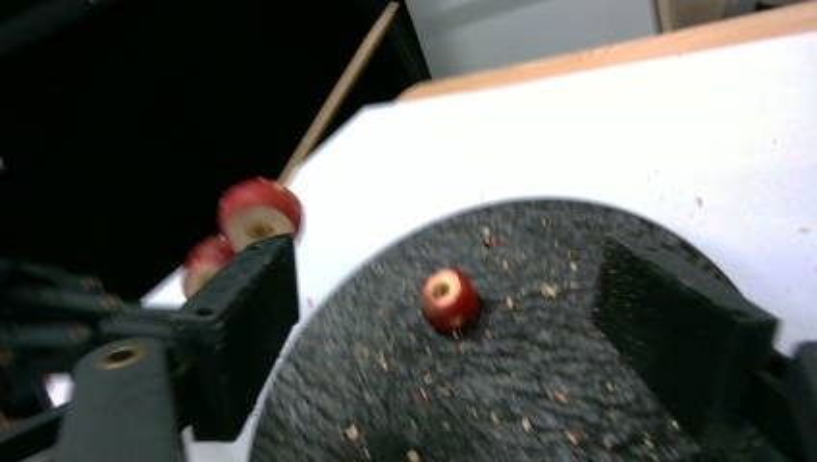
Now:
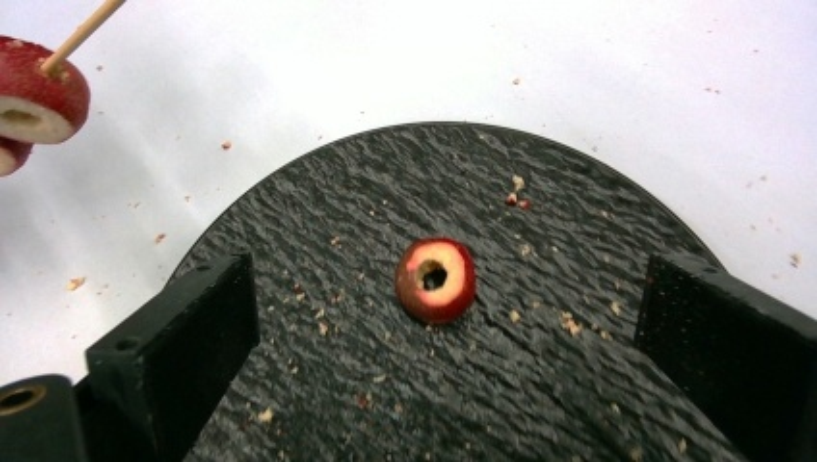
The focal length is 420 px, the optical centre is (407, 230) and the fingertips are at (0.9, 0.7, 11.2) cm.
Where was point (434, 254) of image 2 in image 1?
[439, 278]
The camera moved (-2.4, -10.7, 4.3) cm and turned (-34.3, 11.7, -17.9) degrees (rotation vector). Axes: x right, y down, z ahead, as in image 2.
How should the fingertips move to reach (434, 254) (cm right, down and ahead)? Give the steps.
Same point in image 1: (439, 278)
Lens distortion: small
Without the rotation = (439, 278) rotated by (34.3, -11.7, 17.9) degrees = (376, 6)
Shift in y = 6 − 254 = -248 px
Pixels from centre = 6 − 230 = -224 px
Depth = (focal length × move down − pixels from centre × move ahead) ÷ shift = (420 × (-10.7) − (-224) × 4.3) ÷ (-248) = (-4494 − (-963.2)) ÷ (-248) = -3530.8 ÷ (-248) = 14.2 cm
Right of the camera = (x − centre x) × depth ÷ focal length = (434 − 407) × 14.2 ÷ 420 = 0.9 cm
Down from the camera = (y − centre y) × depth ÷ focal length = (254 − 230) × 14.2 ÷ 420 = 0.8 cm
From the fingertips = (right, down, depth) − fingertips = (0.9, 0.8, 14.2) − (0.9, 0.7, 11.2) = (0.0, 0.1, 3.0) cm
If I closed now, would that point be between the fingertips? no
